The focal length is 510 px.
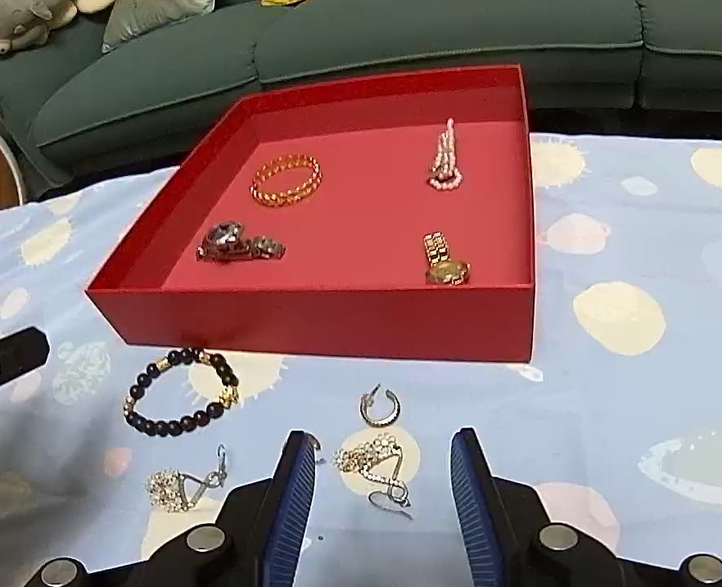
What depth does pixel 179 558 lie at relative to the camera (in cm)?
7.0

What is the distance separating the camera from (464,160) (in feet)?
1.14

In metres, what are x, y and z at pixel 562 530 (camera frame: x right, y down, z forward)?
(0.034, 0.040, 0.074)

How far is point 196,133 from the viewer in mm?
1023

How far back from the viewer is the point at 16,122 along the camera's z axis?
1.08 meters

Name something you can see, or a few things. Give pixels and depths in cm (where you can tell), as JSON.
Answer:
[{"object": "silver hoop earring", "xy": [381, 406]}, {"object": "red tray", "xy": [330, 323], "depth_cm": 22.7}, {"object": "dark bead bracelet", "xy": [179, 392]}, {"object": "gold watch", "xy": [445, 263], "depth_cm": 26.3}, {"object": "gold bangle", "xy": [286, 180]}, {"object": "pink bead bracelet", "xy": [445, 158]}]

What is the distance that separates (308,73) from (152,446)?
0.78 metres

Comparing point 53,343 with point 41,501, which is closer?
point 41,501

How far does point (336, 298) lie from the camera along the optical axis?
214mm

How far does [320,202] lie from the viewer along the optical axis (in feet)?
1.15

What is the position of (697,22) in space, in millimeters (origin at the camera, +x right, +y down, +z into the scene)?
(559, -464, 616)

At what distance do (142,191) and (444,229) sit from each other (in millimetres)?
301

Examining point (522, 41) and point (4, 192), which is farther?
point (4, 192)

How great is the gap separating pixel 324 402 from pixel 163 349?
4.48 inches

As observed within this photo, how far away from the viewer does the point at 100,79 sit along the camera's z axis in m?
1.03

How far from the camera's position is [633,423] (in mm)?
183

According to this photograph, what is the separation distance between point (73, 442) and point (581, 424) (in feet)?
0.88

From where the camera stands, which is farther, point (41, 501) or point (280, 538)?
point (41, 501)
